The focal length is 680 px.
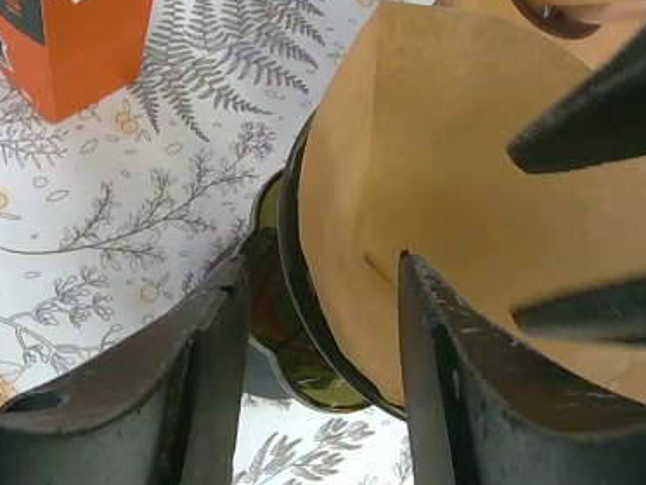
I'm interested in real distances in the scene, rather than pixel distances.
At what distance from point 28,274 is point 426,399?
28.8cm

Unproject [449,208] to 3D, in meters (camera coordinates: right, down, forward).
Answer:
(0.038, -0.010, 0.204)

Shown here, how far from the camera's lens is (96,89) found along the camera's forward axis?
354mm

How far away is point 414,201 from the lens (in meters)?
0.208

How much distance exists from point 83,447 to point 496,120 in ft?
0.524

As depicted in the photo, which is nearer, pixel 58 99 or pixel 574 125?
pixel 574 125

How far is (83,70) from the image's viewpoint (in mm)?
323

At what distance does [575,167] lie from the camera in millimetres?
154

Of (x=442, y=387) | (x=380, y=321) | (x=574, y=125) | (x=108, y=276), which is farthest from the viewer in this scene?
(x=108, y=276)

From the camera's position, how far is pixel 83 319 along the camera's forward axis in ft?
1.140

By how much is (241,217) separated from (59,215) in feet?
0.317

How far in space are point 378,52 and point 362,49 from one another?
11 mm

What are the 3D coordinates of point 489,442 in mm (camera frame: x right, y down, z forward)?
(16, 19, 66)

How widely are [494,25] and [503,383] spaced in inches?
4.60

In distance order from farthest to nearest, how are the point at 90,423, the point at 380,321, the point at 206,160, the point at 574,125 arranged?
the point at 206,160
the point at 380,321
the point at 574,125
the point at 90,423

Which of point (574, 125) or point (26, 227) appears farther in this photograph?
point (26, 227)

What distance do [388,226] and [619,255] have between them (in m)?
0.067

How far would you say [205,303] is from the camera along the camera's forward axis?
0.116 m

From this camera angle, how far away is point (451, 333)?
0.101 meters

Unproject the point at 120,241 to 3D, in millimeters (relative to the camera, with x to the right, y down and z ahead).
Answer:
(-107, -1, 361)

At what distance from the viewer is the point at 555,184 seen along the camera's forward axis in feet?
0.623

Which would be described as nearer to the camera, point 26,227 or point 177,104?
point 26,227

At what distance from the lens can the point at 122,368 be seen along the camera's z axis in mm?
89
